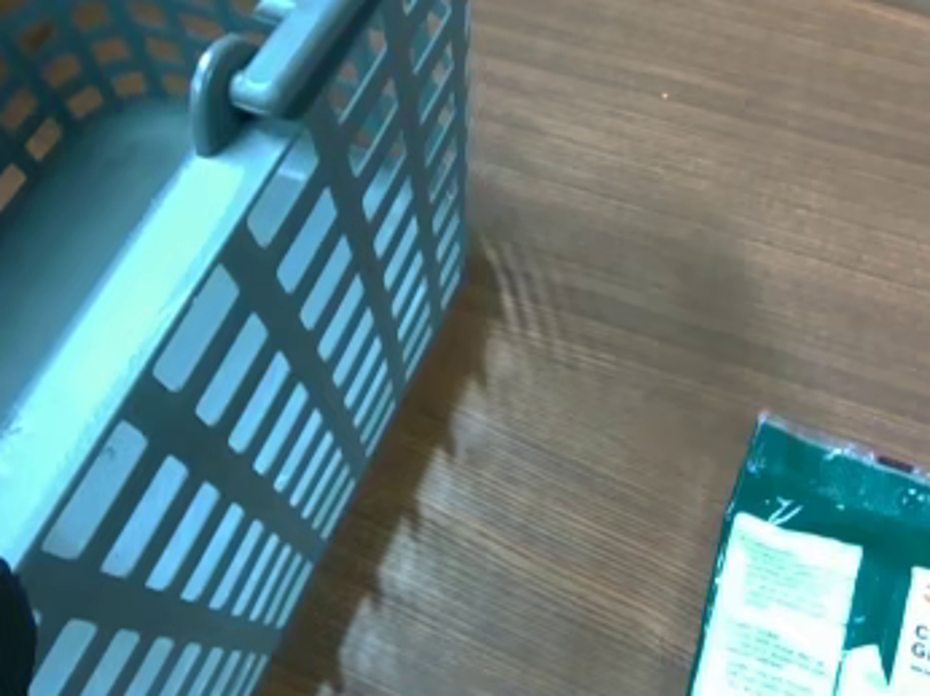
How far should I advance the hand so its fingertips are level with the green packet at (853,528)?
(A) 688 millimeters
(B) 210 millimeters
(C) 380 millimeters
B
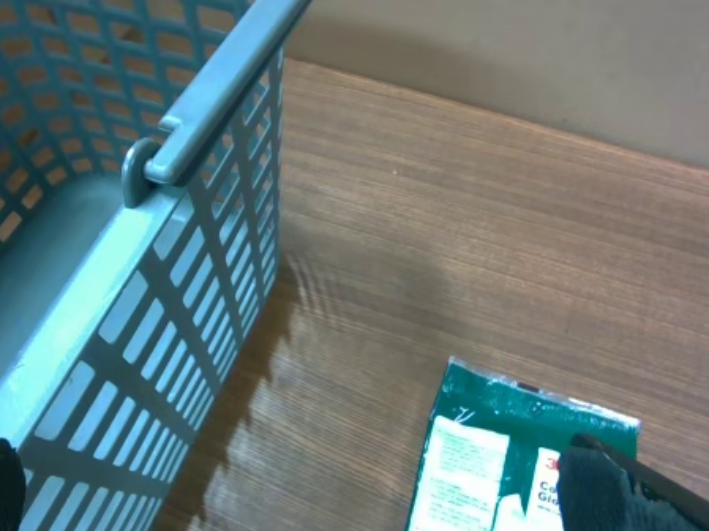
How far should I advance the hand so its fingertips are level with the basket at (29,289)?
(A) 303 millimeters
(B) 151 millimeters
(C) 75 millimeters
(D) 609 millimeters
A
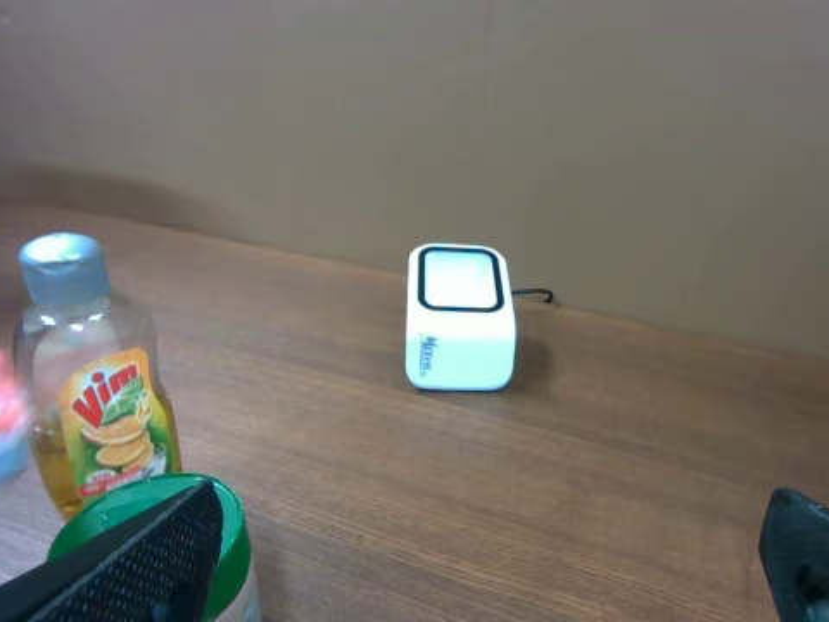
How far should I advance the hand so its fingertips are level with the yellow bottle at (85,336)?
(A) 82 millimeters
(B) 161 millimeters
B
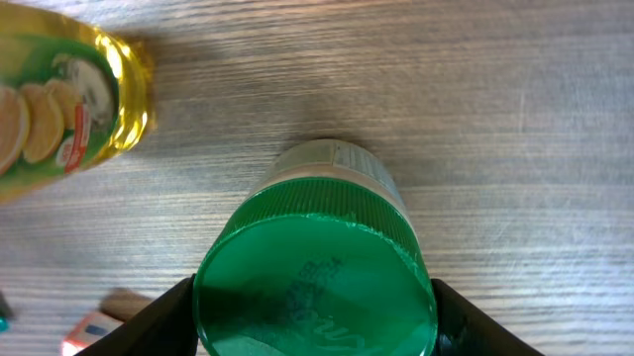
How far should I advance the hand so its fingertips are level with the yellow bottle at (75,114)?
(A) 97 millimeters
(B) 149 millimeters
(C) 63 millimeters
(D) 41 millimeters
D
